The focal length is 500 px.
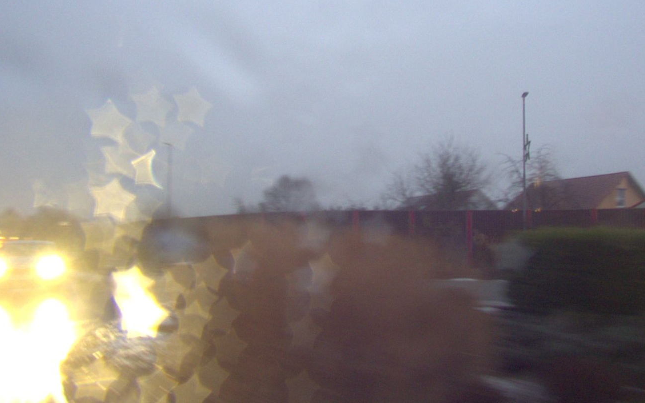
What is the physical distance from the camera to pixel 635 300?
16.9 feet

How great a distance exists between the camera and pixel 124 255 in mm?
43969

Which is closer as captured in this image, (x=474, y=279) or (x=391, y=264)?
(x=391, y=264)

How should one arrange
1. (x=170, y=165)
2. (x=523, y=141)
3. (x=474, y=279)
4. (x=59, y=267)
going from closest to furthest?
(x=474, y=279) → (x=59, y=267) → (x=523, y=141) → (x=170, y=165)

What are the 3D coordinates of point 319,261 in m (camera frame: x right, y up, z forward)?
(-0.02, -0.41, 3.49)

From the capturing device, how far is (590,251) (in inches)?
207

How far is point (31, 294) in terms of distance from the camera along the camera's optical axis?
14.6 metres

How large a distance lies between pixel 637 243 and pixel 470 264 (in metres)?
2.54

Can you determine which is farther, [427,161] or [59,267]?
[427,161]

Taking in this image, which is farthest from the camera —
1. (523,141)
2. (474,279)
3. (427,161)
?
(427,161)

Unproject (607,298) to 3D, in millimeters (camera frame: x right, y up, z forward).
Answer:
(3057, -1007, 5172)

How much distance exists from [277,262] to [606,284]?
3.63 meters

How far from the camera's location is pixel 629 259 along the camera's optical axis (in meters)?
5.14

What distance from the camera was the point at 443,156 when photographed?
172 ft

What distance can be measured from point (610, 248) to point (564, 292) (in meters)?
0.66

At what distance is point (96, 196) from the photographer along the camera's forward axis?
191ft

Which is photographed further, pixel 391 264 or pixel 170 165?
pixel 170 165

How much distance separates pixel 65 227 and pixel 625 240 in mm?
32925

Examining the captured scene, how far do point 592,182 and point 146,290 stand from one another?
187 feet

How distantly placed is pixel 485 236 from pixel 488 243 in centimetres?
42

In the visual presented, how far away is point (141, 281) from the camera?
62.3 ft

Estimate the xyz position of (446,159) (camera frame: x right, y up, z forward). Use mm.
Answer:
(13430, 4421, 53322)

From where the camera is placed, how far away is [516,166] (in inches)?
1686
